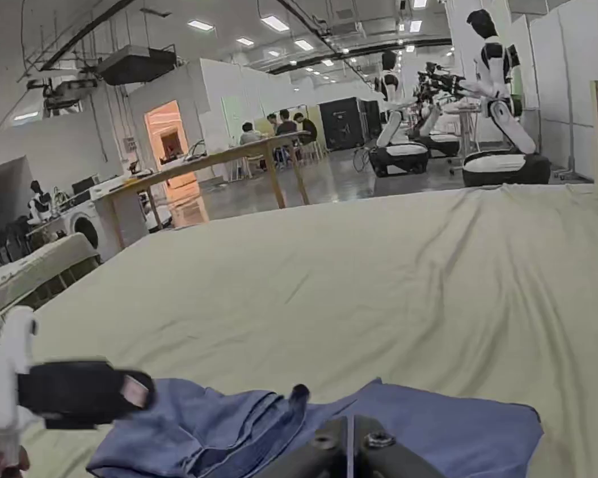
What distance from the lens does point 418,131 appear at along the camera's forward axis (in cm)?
458.3

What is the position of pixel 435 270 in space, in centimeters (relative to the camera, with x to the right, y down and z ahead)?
(23.4, 5.1, 51.8)

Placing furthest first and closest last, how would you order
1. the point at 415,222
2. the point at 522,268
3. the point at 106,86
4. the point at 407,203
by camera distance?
the point at 106,86, the point at 407,203, the point at 415,222, the point at 522,268

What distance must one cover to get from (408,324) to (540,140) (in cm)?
401.7

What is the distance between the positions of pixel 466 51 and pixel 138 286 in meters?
6.012

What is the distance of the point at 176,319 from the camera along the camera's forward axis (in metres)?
0.593

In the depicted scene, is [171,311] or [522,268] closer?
[522,268]

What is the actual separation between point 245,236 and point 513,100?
2322 mm

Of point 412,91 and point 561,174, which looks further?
point 412,91

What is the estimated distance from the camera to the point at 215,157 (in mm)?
2119

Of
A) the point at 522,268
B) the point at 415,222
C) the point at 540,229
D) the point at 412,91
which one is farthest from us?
the point at 412,91

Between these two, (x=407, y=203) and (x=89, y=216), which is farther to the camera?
(x=89, y=216)

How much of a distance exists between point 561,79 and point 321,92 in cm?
648.3

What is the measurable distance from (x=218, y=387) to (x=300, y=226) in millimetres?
652

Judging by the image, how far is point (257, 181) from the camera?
21.300 ft

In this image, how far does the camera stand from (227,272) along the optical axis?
767 mm

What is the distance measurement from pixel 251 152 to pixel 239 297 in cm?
160.7

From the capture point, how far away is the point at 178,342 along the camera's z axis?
506 mm

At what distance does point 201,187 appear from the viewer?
24.531 ft

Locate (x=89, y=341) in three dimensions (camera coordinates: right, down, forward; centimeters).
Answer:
(-47.4, 20.4, 60.4)

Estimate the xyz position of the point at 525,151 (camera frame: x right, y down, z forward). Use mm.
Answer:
(1708, -746, 2030)

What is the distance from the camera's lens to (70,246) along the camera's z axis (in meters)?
1.917

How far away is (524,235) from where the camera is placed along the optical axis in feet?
1.821
